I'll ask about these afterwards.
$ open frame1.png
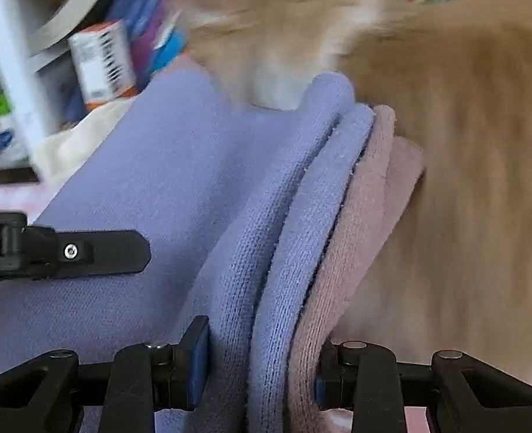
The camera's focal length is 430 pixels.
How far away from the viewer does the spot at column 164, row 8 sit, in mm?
476 mm from the camera.
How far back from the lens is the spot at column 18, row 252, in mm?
Estimated at 126 mm.
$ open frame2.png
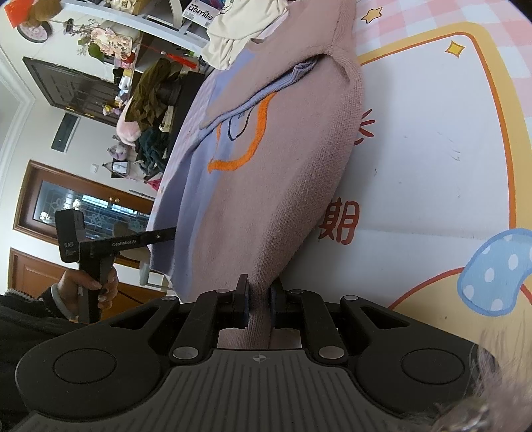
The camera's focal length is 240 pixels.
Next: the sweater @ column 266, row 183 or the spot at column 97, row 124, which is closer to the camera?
The sweater @ column 266, row 183.
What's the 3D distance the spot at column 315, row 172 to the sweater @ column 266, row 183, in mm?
It comes to 65 mm.
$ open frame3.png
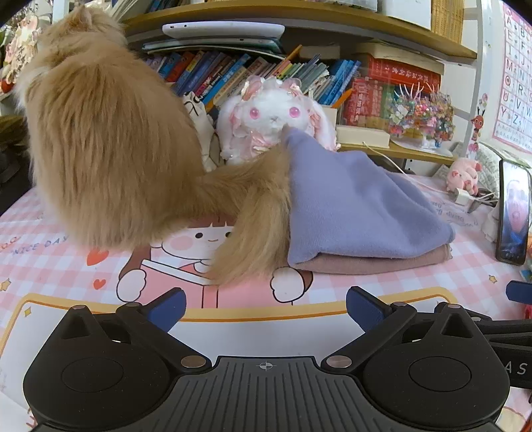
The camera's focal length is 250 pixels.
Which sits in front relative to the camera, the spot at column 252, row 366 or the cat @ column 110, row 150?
That's the spot at column 252, row 366.
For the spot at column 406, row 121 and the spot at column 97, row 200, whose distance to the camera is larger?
The spot at column 406, row 121 is the farther one.
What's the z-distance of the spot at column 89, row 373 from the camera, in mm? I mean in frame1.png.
It's 82 mm away.
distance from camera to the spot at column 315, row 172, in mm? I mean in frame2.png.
I'd estimate 127 mm.
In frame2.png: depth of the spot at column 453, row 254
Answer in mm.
It's roughly 80 mm from the lens.
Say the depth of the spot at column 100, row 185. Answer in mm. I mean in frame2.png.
The camera is 2426 mm from the spot at column 100, row 185.
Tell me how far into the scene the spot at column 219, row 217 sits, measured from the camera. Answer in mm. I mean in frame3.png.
The camera is 325 mm from the spot at column 219, row 217.
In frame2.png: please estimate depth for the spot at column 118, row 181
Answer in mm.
Depth: 2537 mm.
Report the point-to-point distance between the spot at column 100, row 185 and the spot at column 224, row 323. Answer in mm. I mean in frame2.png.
Best guess: 2966 mm.
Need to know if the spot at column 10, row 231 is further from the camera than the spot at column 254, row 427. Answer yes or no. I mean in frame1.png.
Yes.
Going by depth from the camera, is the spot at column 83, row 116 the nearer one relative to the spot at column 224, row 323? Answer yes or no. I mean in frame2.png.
No.
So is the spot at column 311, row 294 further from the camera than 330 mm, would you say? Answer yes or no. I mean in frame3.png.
No.
